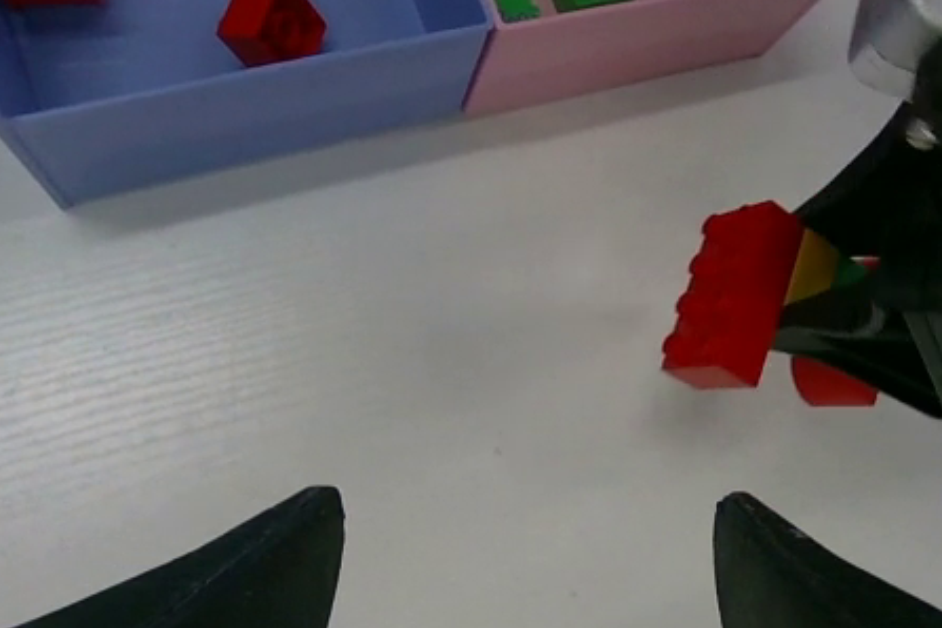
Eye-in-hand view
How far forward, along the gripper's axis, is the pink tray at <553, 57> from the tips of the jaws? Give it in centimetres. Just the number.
24.1
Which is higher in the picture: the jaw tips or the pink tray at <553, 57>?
The pink tray at <553, 57>.
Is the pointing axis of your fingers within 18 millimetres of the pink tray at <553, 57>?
No.
